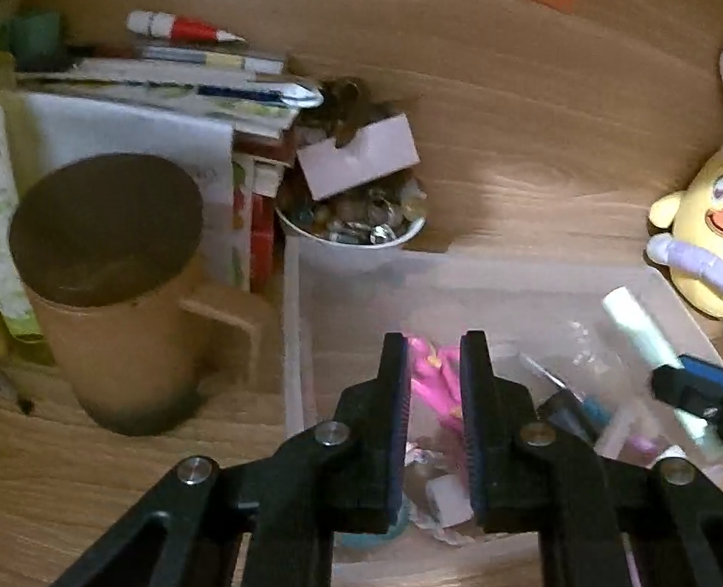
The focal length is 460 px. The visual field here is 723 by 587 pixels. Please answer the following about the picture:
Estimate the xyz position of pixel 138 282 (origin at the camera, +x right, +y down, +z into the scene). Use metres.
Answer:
(-0.081, -0.002, 0.151)

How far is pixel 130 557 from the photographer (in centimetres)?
6.0

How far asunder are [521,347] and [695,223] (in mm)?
238

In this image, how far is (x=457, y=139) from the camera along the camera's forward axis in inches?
13.76

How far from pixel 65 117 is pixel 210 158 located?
0.251 ft

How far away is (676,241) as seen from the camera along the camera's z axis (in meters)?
0.352

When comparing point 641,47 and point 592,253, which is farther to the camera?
point 592,253

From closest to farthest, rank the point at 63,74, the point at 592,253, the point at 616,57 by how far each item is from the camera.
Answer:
the point at 63,74
the point at 616,57
the point at 592,253

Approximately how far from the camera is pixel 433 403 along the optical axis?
255 mm

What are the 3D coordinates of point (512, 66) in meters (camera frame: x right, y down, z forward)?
(0.114, -0.177, 0.307)

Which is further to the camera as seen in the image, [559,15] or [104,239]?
[559,15]

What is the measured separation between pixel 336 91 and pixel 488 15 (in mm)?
128

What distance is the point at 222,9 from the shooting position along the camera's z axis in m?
0.258

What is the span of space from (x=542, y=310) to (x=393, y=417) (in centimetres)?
25.1

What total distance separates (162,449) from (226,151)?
15.5 cm

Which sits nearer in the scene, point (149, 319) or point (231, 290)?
point (149, 319)

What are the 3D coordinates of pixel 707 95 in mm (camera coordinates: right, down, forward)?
(343, -193, 325)

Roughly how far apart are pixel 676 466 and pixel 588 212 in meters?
0.414

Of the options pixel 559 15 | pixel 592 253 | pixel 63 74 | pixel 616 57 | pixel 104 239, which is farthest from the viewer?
pixel 592 253

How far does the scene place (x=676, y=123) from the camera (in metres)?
0.349

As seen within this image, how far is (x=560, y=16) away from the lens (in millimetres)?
277

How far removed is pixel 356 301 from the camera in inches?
10.45

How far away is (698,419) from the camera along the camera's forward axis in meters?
0.168
